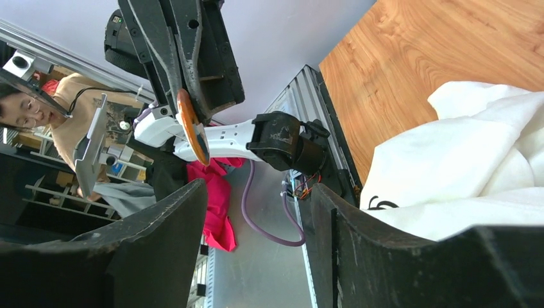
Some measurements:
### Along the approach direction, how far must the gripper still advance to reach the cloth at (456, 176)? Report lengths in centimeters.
approximately 6.1 centimeters

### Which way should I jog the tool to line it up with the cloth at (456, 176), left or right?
right

